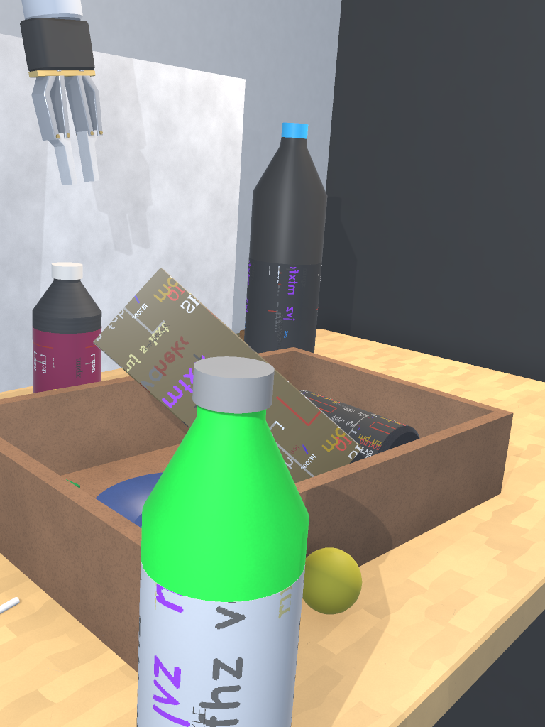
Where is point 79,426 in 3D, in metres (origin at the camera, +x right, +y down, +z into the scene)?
(-0.162, 0.053, 0.632)

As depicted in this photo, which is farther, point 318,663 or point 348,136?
point 348,136

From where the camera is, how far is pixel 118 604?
1.336 feet

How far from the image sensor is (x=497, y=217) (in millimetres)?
1044

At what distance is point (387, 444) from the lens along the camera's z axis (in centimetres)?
59.5

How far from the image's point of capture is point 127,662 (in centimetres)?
40.9

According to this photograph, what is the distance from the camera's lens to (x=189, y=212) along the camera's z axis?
1290mm

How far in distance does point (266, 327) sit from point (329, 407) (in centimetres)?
26.0

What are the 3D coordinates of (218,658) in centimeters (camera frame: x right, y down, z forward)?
(-2.0, 10.8, 27.5)

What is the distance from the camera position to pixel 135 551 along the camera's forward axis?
38.8cm

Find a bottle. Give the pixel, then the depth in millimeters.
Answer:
(222,564), 265 millimeters

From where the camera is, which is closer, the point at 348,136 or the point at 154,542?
the point at 154,542

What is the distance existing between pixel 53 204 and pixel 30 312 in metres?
0.161

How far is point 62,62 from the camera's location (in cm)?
82.2

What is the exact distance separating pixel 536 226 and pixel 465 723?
2.580ft

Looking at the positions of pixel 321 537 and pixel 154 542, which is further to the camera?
pixel 321 537

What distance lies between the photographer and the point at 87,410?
634mm

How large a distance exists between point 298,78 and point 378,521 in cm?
477.2
